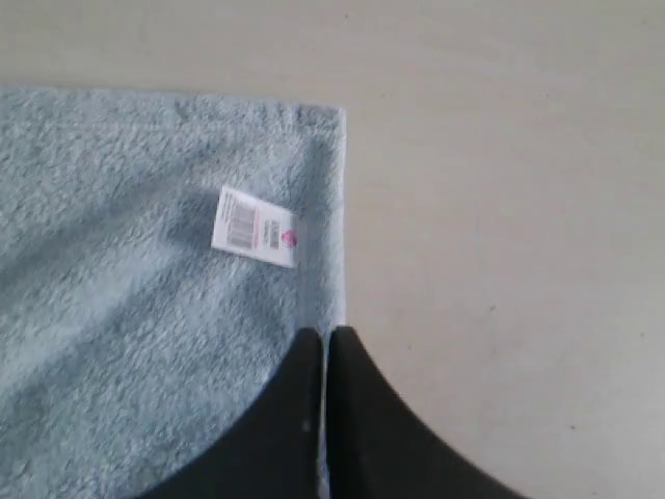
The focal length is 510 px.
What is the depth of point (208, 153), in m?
0.241
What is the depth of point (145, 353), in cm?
20.8
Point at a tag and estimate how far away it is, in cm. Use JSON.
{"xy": [255, 228], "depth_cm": 23.2}
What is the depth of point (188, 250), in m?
0.226
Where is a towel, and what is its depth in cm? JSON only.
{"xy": [143, 335], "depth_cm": 21.0}
